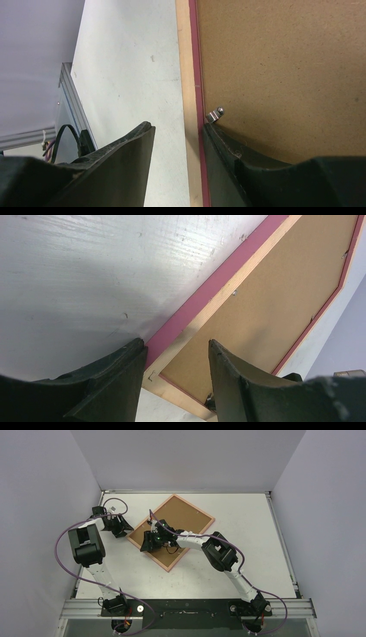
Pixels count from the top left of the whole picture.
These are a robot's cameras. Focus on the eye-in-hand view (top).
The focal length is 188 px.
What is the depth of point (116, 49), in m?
0.267
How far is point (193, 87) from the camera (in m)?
0.148
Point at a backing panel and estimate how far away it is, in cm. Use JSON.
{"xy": [280, 64], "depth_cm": 10.9}
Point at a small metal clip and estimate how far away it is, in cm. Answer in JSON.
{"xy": [214, 114], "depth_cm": 14.4}
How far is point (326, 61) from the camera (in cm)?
9.5
